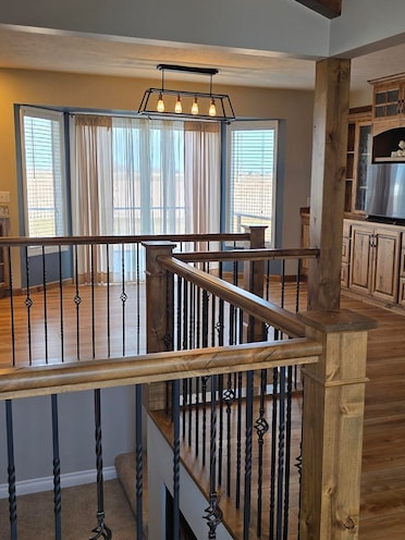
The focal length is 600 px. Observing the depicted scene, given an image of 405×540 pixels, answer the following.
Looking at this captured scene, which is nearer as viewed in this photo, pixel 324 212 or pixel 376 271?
pixel 324 212

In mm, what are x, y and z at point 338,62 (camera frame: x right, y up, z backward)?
(882, 1347, -3850)

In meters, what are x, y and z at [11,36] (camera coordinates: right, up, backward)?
(-1.53, 1.87, -4.92)

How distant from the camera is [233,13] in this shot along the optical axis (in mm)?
3616

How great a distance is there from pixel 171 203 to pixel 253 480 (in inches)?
216

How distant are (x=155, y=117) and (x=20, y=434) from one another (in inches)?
171

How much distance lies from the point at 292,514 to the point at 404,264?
408 centimetres

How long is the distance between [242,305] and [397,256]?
452cm

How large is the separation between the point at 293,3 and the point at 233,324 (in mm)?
2120

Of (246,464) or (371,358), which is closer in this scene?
(246,464)

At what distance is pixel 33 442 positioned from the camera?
4619 millimetres

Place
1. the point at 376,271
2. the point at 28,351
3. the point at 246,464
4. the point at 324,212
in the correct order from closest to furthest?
the point at 246,464 < the point at 324,212 < the point at 28,351 < the point at 376,271

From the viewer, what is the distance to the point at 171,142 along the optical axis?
7846 millimetres

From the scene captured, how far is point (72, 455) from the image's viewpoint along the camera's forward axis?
15.7ft

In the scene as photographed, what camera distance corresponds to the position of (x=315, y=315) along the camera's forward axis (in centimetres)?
178

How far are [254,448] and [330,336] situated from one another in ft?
5.46

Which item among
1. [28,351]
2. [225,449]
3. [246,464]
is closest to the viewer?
[246,464]

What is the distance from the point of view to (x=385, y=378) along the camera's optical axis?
13.8ft

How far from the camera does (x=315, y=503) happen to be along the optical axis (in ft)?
5.85

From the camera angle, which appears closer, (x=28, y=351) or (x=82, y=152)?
(x=28, y=351)

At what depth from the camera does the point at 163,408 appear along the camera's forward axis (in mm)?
3630

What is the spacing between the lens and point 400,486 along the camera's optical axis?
2712 millimetres

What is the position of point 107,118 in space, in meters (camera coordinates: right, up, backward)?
(-1.17, 1.88, -7.51)
